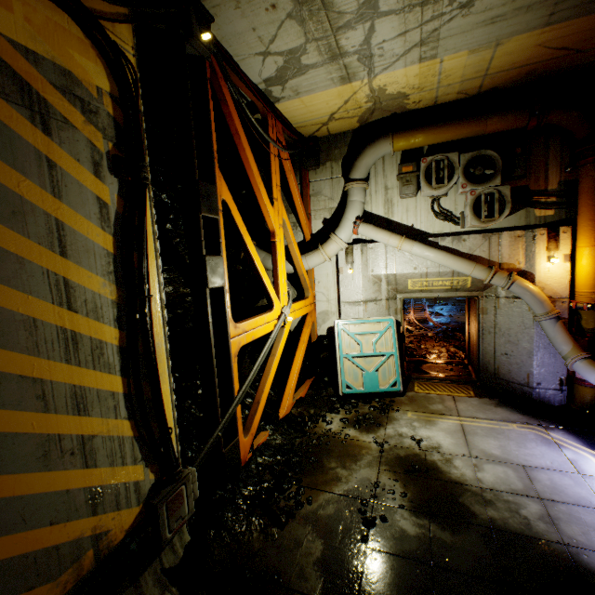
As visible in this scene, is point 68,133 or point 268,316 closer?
point 68,133

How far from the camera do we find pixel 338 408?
7352 millimetres

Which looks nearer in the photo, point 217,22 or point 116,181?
point 116,181

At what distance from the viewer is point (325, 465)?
209 inches

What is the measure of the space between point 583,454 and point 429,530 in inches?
137

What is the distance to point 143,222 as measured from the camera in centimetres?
318

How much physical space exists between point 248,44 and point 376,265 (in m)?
5.43

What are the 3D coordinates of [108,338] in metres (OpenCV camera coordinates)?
(-1.84, 0.40, 2.89)

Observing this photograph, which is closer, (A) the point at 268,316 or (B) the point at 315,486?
(B) the point at 315,486

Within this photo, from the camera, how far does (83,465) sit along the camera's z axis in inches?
104

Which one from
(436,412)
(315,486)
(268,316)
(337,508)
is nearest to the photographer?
(337,508)

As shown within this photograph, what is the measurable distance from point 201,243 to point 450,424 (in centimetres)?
616

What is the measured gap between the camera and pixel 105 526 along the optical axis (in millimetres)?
2826

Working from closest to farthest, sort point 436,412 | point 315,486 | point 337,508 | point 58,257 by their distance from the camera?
1. point 58,257
2. point 337,508
3. point 315,486
4. point 436,412

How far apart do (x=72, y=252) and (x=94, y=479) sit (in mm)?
2075

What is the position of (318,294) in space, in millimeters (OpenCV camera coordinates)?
(637, -99, 9062)

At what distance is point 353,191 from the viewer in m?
7.68

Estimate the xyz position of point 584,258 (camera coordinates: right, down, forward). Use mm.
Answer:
(6018, -810, 6242)

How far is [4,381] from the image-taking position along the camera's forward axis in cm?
215

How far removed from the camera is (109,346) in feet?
9.52

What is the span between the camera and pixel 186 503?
3.61 m

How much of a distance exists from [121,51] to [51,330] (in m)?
2.77

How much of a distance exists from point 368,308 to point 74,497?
7.03 m
